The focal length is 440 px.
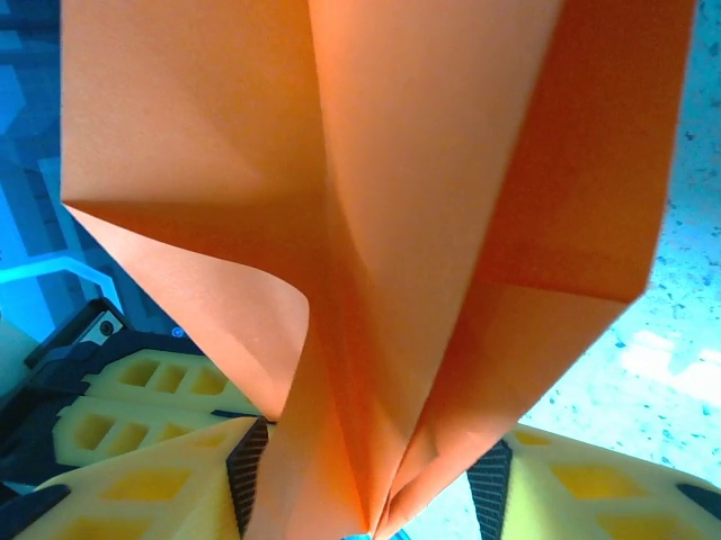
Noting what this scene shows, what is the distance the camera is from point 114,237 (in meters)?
0.08

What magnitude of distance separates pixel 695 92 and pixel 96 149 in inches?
4.93

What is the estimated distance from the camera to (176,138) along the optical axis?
0.240 feet

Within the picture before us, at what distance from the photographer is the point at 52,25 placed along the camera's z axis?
619mm

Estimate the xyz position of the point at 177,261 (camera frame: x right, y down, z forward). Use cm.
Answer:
(-3.3, -0.2, 7.9)

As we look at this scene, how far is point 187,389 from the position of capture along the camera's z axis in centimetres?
12.5

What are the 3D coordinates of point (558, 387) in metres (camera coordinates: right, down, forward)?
(0.073, 0.042, 0.163)

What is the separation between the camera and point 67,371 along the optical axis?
132 millimetres

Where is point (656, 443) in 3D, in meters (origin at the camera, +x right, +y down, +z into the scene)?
(0.089, 0.051, 0.132)

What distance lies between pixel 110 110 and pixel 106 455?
3.36 inches

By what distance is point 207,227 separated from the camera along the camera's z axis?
78mm

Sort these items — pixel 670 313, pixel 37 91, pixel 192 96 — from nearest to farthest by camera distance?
pixel 192 96
pixel 670 313
pixel 37 91

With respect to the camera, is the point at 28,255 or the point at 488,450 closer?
the point at 488,450

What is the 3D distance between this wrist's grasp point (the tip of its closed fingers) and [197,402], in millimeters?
55

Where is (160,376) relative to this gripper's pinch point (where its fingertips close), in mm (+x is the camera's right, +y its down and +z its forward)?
(-61, -4, 37)

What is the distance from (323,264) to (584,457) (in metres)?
0.05

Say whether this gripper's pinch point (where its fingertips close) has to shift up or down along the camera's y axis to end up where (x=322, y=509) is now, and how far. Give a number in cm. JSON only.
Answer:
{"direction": "down", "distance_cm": 1.8}

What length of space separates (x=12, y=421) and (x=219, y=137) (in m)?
0.11

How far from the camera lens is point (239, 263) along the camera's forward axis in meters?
0.08

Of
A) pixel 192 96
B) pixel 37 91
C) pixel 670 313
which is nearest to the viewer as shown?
pixel 192 96

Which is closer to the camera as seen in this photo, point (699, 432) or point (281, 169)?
point (281, 169)

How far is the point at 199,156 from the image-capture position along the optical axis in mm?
74

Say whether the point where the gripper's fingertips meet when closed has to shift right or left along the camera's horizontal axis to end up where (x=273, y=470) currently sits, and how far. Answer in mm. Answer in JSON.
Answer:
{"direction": "left", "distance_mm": 18}

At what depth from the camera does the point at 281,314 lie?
8.4 centimetres

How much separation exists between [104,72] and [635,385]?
15.5 cm

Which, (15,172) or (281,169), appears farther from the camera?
(15,172)
